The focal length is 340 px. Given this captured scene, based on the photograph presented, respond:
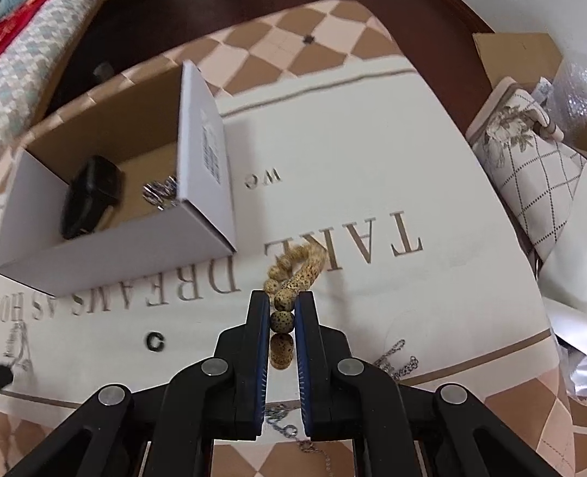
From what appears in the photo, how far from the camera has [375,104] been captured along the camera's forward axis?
24.4 cm

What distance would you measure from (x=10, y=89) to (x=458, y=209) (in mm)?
818

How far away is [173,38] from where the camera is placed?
1171 millimetres

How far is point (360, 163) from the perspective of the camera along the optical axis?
22.6 centimetres

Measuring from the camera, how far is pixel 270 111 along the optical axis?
262mm

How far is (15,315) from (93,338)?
4.90 inches

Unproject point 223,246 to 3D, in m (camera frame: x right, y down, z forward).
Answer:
(-0.044, 0.005, 0.207)

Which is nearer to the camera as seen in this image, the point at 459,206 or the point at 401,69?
the point at 459,206

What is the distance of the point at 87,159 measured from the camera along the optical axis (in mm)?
260

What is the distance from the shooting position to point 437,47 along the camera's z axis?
2.855 ft

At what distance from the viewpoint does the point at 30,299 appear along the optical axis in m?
0.244

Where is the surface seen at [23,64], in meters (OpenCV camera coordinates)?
(-0.628, -0.392, 0.508)

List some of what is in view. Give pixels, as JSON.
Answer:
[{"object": "bead bracelet", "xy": [293, 268]}]

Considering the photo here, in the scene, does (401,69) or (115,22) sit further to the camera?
(115,22)

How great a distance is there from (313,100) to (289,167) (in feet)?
0.223

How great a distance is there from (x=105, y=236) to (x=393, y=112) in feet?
0.716

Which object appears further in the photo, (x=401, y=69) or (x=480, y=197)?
(x=401, y=69)

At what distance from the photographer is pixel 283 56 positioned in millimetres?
287
